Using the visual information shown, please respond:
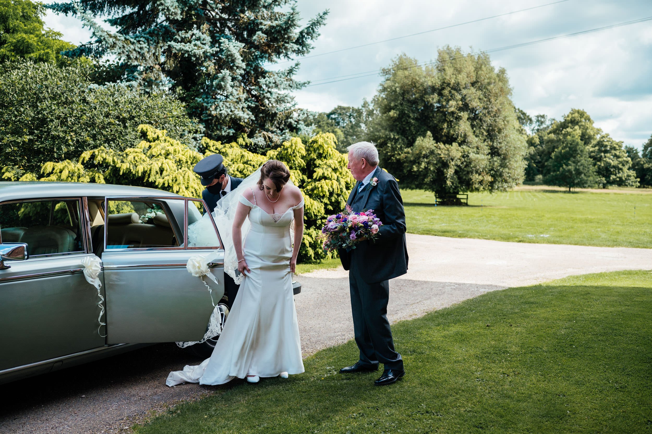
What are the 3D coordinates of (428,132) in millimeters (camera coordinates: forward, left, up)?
(33281, -7650, 6260)

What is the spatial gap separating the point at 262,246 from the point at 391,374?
1.68 meters

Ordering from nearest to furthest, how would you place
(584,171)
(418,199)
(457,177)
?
(457,177)
(418,199)
(584,171)

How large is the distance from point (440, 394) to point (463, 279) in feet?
19.8

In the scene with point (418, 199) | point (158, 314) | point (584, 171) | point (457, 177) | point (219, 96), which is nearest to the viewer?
point (158, 314)

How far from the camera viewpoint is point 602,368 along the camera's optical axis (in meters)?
4.27

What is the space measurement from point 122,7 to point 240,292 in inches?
556

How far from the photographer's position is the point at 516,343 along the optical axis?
16.6ft

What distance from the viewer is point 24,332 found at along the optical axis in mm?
3369

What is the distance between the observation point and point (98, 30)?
12406 millimetres

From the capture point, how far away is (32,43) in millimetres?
19844

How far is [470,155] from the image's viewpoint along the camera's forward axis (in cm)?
3206

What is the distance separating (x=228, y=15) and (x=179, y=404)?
1407 centimetres

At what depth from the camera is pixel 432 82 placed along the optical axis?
34.1 meters

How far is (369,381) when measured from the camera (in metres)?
4.20

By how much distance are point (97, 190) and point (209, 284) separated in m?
1.33

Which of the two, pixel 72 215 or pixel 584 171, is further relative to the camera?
pixel 584 171

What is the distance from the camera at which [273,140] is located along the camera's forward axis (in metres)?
14.8

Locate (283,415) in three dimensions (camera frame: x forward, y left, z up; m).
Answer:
(3.57, 0.34, -1.58)

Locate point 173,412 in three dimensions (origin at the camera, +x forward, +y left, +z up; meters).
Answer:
(3.66, 1.25, -1.60)

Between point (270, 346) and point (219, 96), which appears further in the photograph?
point (219, 96)

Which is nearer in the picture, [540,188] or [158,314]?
[158,314]

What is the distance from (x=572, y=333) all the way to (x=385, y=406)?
292 centimetres
